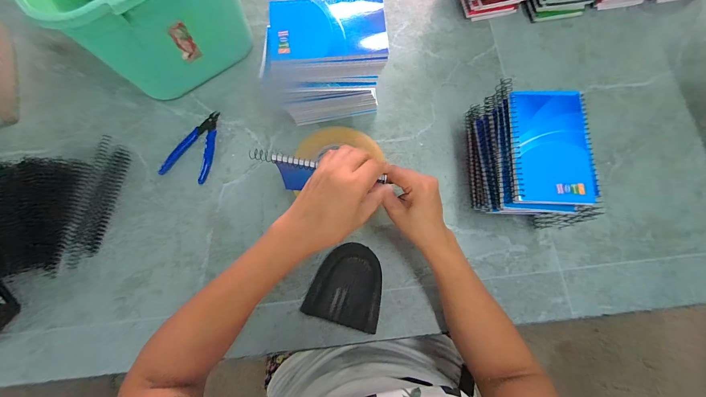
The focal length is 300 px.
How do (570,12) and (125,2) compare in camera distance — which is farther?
(570,12)

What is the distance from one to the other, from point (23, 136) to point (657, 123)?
40.50 inches

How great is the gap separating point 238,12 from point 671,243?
2.389 ft

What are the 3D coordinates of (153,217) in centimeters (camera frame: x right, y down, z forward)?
(-30.6, 2.9, 46.0)

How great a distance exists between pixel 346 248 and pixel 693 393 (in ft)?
6.099

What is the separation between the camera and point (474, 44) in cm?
51.5

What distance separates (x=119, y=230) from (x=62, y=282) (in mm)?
107

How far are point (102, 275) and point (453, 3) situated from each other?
73.1 centimetres

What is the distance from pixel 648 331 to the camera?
1.299 metres

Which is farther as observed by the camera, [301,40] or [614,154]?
[614,154]

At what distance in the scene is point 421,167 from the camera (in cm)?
46.3

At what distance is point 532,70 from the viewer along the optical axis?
0.500 m

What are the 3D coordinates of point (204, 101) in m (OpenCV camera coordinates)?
(-0.250, -0.164, 0.506)

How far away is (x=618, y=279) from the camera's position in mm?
425

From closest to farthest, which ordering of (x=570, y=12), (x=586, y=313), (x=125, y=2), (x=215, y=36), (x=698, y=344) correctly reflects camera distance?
1. (x=125, y=2)
2. (x=586, y=313)
3. (x=215, y=36)
4. (x=570, y=12)
5. (x=698, y=344)

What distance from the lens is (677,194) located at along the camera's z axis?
0.444m

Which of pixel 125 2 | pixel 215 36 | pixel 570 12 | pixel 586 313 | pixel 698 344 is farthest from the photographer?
pixel 698 344

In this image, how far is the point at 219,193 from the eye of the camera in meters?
0.469

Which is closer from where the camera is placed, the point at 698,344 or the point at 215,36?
the point at 215,36

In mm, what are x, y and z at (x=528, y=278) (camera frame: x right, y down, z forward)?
(248, 113, 424)

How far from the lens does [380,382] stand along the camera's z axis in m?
0.390

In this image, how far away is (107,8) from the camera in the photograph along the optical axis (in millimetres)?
324

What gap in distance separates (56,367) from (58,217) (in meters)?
0.221
